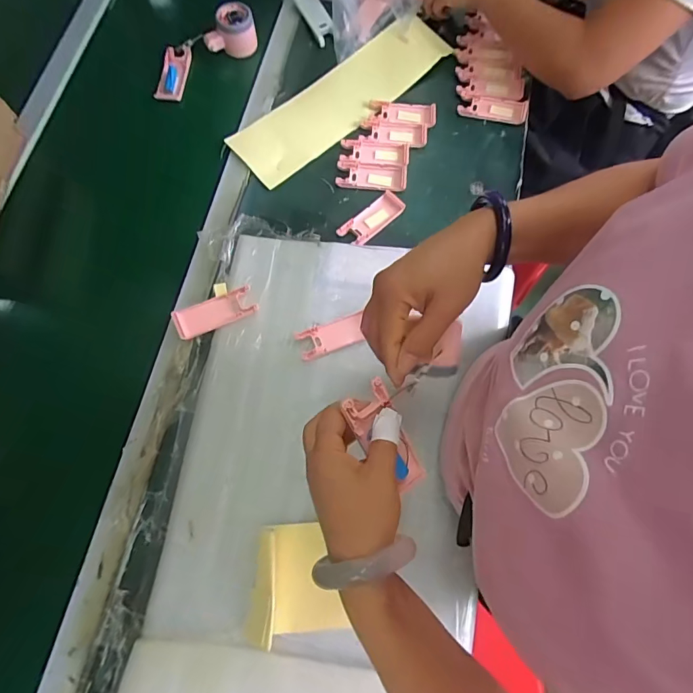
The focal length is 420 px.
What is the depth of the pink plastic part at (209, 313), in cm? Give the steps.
Opposite edges: (178, 335), (256, 304)
Physical size ≈ 11.1 cm
Size in the image = sqrt((256 - 178)^2 + (335 - 304)^2) = 84 px
Depth = focal length * physical size / size in the image = 420 * 11.1 / 84 = 55.5 cm
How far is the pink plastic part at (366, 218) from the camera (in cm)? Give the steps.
Opposite edges: (340, 237), (395, 194)
Physical size ≈ 10.3 cm
Size in the image = sqrt((395 - 340)^2 + (237 - 194)^2) = 70 px
Depth = focal length * physical size / size in the image = 420 * 10.3 / 70 = 61.8 cm
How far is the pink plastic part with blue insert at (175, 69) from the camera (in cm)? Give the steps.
Opposite edges: (182, 44), (167, 101)
Physical size ≈ 9.7 cm
Size in the image = sqrt((182 - 167)^2 + (101 - 44)^2) = 59 px
Depth = focal length * physical size / size in the image = 420 * 9.7 / 59 = 69.1 cm
